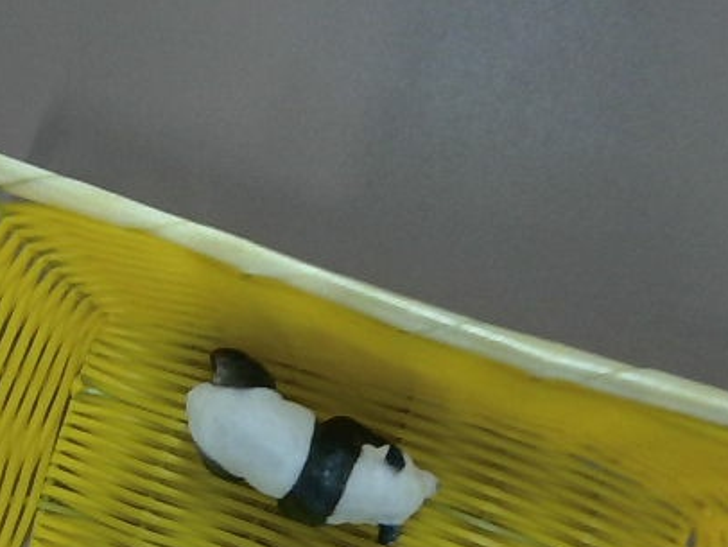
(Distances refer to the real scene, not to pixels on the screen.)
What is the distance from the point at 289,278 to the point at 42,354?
10.2 cm

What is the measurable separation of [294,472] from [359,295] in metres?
0.058

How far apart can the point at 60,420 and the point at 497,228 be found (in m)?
0.174

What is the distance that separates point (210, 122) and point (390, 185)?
72 mm

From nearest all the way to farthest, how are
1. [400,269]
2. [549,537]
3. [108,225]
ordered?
[108,225] < [549,537] < [400,269]

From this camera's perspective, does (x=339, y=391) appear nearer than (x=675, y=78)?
Yes

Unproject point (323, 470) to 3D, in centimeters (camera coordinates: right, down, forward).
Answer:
(-1.2, 5.9, 24.6)

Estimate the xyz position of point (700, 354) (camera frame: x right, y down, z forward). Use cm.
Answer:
(11.9, 2.9, 30.2)

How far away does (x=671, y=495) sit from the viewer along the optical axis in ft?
0.922

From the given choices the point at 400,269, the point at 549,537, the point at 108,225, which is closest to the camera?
the point at 108,225

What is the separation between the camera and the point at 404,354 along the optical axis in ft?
0.824

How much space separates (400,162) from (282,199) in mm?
46

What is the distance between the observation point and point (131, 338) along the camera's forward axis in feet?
0.962

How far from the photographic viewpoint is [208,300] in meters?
0.265

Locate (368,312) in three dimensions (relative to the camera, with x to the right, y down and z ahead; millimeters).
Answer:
(1, 11, 234)

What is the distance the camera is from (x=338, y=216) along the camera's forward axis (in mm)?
309

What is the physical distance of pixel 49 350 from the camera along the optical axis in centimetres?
27.9

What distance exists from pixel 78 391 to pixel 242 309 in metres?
0.076

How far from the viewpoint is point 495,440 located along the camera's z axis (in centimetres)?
28.9

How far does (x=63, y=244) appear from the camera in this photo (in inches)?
10.26

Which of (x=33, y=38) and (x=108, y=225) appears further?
(x=33, y=38)

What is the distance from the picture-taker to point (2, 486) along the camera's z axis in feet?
0.893
